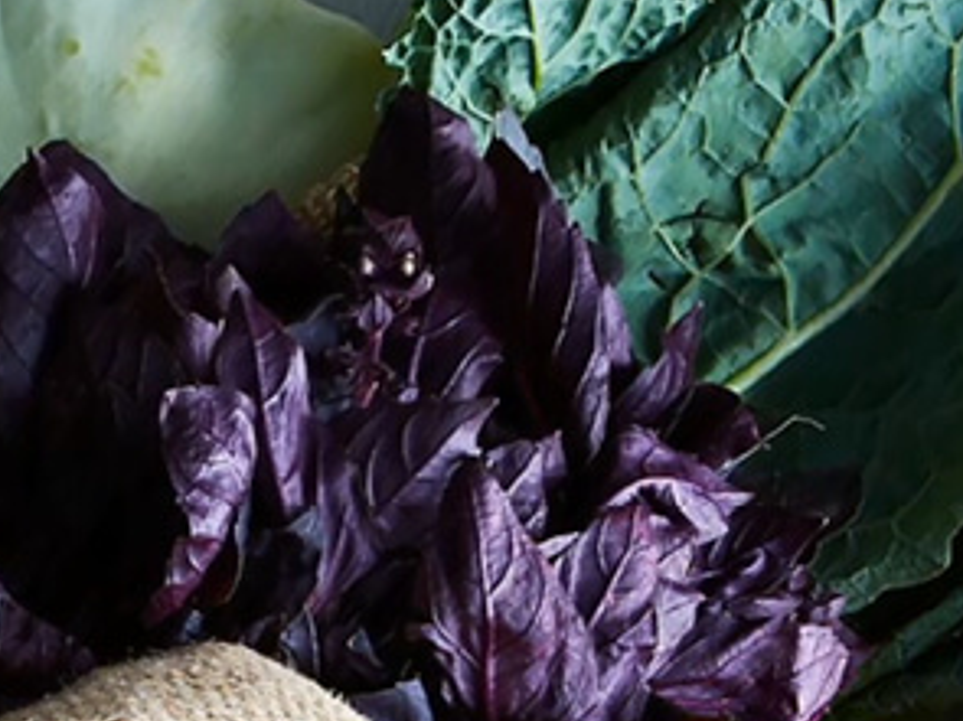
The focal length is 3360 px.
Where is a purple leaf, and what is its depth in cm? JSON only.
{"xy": [556, 311], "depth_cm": 63.9}
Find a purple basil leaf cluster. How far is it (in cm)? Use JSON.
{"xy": [350, 517], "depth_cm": 61.5}
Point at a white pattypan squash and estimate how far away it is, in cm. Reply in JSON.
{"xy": [135, 50], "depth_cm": 71.4}
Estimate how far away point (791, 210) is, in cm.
71.9
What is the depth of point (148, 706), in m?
0.554
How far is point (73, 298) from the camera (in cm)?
64.2
